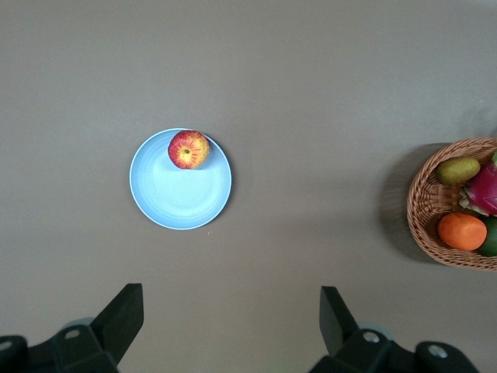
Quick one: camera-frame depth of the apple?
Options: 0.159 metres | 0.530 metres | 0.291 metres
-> 0.530 metres
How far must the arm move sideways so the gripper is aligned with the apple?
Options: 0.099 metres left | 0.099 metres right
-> 0.099 metres left
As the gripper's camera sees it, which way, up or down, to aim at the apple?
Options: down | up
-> up
